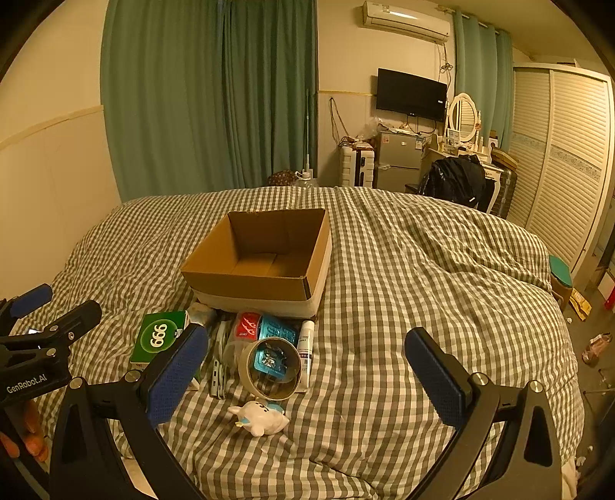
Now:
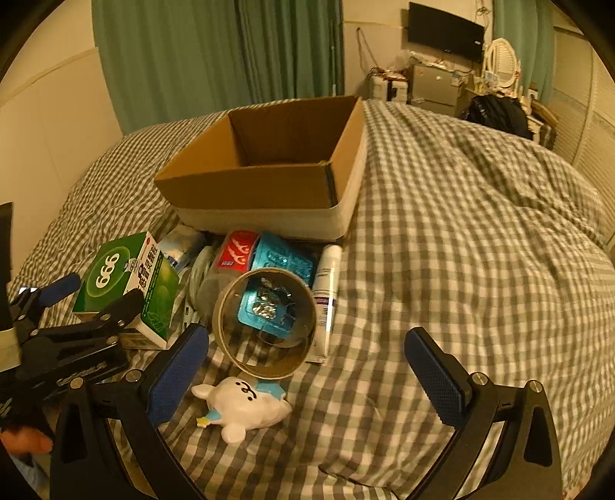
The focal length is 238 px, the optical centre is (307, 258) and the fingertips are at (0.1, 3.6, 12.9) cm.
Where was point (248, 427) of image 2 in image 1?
[265, 429]
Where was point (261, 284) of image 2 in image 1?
[265, 346]
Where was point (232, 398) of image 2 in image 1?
[254, 410]
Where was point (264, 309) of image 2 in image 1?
[268, 361]
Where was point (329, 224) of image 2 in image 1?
[306, 309]
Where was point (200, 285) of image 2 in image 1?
[224, 347]
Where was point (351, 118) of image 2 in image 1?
[320, 231]
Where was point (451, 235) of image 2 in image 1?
[388, 308]
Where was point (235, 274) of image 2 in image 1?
[248, 340]
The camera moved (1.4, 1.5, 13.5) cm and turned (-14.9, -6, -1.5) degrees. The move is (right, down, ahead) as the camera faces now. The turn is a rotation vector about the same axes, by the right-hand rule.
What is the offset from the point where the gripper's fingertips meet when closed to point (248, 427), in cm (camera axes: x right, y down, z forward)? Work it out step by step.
Match in image 1: (265, 429)
Lens distortion: too large to triangulate
Depth by eye ≈ 13.0 cm
Right of the camera ≈ -4.1 cm
Down from the camera ≈ 11.7 cm
Offset = (right, down, depth) − fingertips = (-4.1, 11.7, 13.0) − (0.1, 3.6, 12.9) = (-4.2, 8.1, 0.1) cm
Between the fingers? no
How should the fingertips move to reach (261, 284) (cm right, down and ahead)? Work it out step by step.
Match in image 1: (265, 346)
Lens distortion: too large to triangulate
Depth by eye ≈ 19.6 cm
Right of the camera = (x − centre x) × depth ÷ focal length = (261 − 307) × 19.6 ÷ 238 = -3.8 cm
Down from the camera = (y − centre y) × depth ÷ focal length = (284 − 258) × 19.6 ÷ 238 = 2.1 cm
Offset = (right, down, depth) − fingertips = (-3.8, 2.1, 19.6) − (0.1, 3.6, 12.9) = (-3.9, -1.5, 6.7) cm
Between the fingers? no
